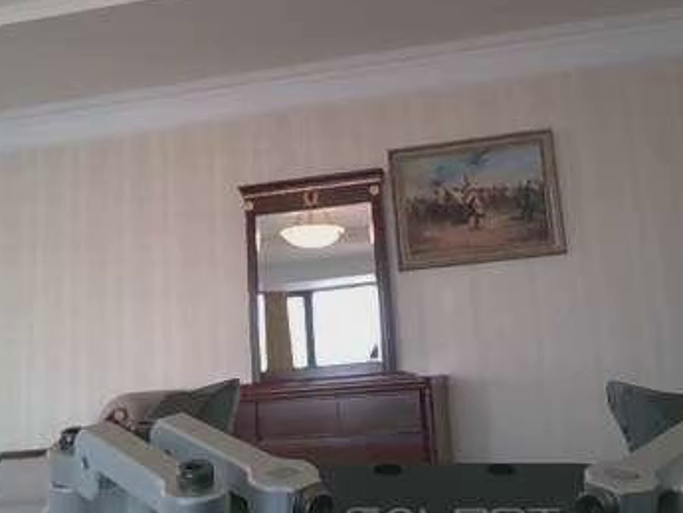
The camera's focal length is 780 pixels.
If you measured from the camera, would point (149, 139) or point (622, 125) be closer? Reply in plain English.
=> Going with point (622, 125).
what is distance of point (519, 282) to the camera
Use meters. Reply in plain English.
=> 3.46 metres, roughly.
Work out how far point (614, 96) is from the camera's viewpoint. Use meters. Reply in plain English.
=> Depth: 3.44 metres.
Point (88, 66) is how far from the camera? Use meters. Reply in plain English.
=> Roughly 3.67 metres from the viewpoint.
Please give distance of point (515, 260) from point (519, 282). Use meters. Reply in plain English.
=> I'd say 0.10 metres.
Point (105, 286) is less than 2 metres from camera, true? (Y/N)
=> N
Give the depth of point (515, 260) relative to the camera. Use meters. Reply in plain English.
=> 3.47 metres from the camera.
